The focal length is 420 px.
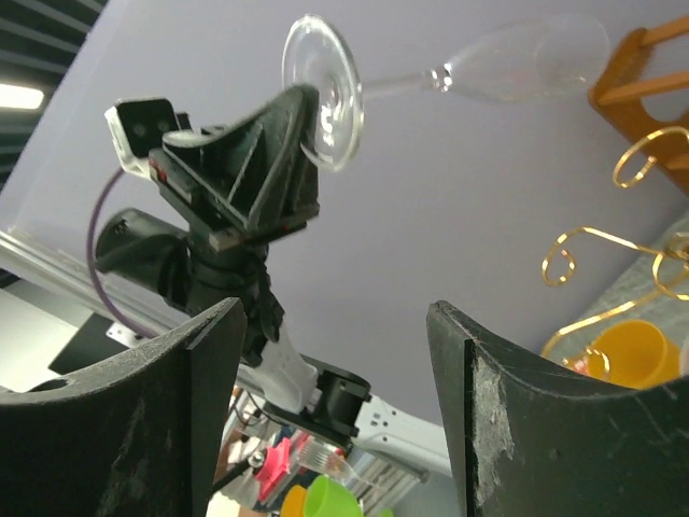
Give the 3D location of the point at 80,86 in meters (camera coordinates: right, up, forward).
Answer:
(-0.406, 0.252, 0.624)

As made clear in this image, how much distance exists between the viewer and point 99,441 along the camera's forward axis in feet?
0.207

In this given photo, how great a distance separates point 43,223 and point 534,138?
80.1 cm

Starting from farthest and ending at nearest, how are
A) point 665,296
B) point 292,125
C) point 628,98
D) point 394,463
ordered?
1. point 394,463
2. point 665,296
3. point 628,98
4. point 292,125

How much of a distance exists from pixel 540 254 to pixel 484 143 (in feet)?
0.709

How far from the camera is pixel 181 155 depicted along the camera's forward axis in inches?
10.53

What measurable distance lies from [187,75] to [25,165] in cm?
30.2

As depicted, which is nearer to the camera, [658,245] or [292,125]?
[292,125]

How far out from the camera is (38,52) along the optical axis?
7.729ft

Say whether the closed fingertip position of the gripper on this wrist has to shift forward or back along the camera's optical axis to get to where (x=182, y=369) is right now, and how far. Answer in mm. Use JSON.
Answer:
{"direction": "back", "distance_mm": 55}

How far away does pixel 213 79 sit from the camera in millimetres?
621

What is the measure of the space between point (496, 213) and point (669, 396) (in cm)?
68.9

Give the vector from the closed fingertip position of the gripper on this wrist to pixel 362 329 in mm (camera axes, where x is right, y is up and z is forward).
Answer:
(20, -116, 614)

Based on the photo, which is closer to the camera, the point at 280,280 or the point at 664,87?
the point at 664,87

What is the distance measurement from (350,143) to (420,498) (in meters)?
0.825

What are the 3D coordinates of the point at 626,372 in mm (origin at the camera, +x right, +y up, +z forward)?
(314, -134, 480)

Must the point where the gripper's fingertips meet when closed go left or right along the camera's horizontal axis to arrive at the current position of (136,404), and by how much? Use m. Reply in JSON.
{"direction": "left", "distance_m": 0.035}

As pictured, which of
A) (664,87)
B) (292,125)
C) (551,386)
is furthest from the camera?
(664,87)

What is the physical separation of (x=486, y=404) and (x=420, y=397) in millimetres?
780

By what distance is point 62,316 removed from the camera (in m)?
3.156

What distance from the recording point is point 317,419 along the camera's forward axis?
491 millimetres

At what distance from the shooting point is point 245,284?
1.032 feet

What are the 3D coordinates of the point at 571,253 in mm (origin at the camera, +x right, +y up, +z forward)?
(369, 3, 712)

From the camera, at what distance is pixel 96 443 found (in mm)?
63

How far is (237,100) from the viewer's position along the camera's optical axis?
0.631 metres

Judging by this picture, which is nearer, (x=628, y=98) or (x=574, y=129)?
(x=628, y=98)

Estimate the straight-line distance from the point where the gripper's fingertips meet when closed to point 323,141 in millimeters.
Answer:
96
